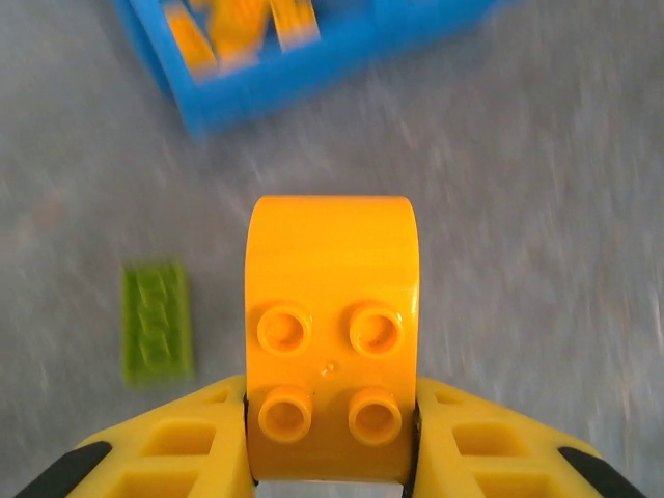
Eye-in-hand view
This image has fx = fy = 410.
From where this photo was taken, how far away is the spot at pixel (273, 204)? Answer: 83 mm
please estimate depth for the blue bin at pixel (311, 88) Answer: 293 mm
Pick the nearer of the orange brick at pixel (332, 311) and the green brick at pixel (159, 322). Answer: the orange brick
